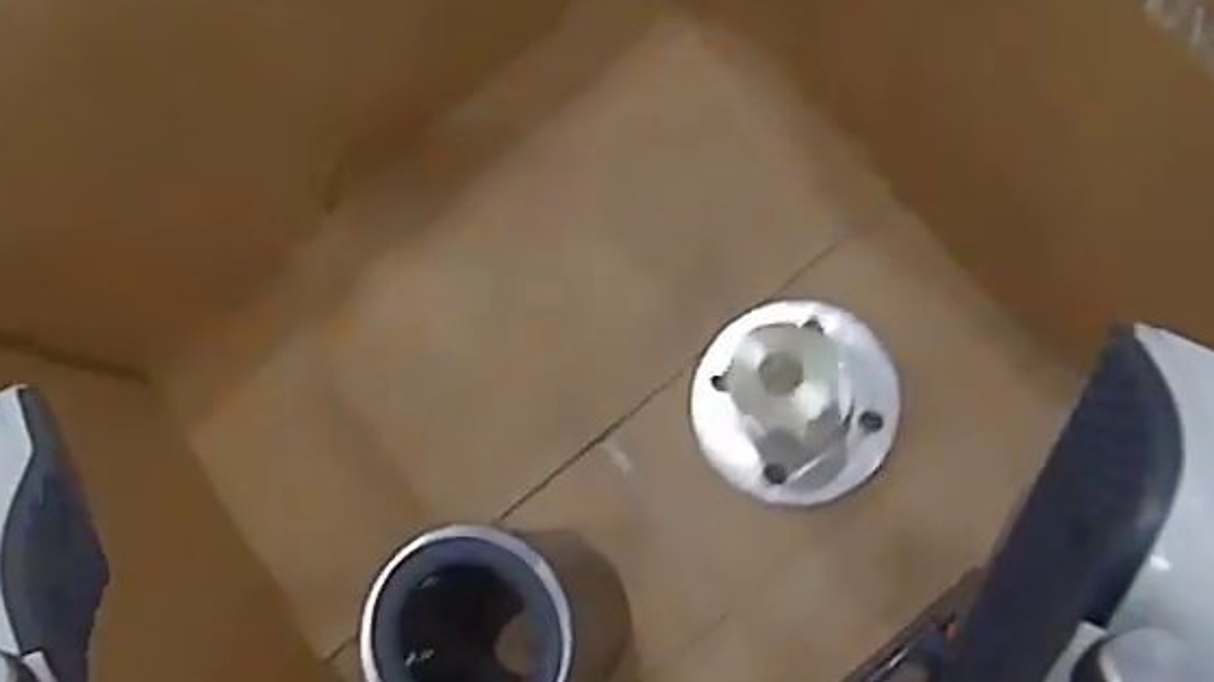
Query: Quick one: tapping the dark hollow cylinder seen at column 478, row 648 to move it farther from the silver flanged hub. left or right side, as seen in the image?
Result: right
Query: If a banner gradually covered the image from the top down, which of the silver flanged hub or the dark hollow cylinder seen at column 478, row 648 would be hidden first?
Result: the silver flanged hub
Query: If the robot grabbed the silver flanged hub when it meant to grab the dark hollow cylinder seen at column 478, row 648, did it err to the right or left?
Result: right
